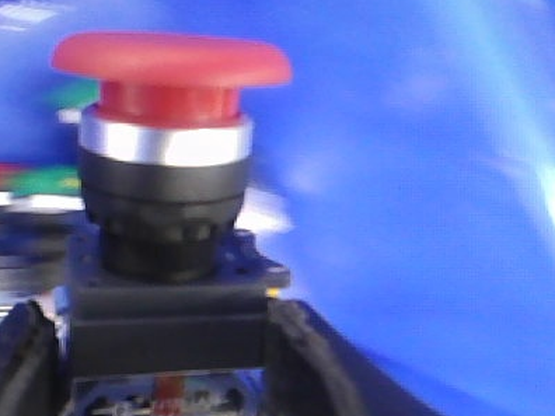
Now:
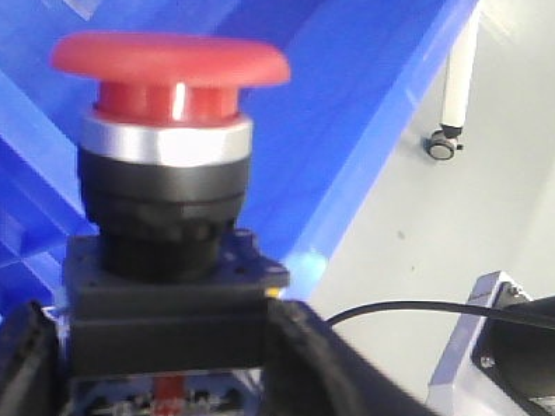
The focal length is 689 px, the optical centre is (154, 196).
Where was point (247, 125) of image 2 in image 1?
moved
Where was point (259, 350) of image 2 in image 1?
on the gripper
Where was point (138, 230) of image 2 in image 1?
moved
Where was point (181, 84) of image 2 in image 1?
moved
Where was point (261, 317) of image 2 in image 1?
on the gripper
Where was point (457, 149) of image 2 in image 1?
out of view
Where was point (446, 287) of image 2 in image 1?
out of view
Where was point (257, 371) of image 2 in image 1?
moved
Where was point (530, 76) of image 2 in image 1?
out of view
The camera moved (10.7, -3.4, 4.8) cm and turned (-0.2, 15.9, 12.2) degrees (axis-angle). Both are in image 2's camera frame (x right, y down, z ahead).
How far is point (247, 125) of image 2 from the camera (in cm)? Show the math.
In image 1: it moved, so can't triangulate
Estimated depth ≈ 10.4 cm
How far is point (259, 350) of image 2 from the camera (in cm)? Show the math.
In image 1: it moves with the camera, so can't triangulate
Estimated depth ≈ 11.1 cm
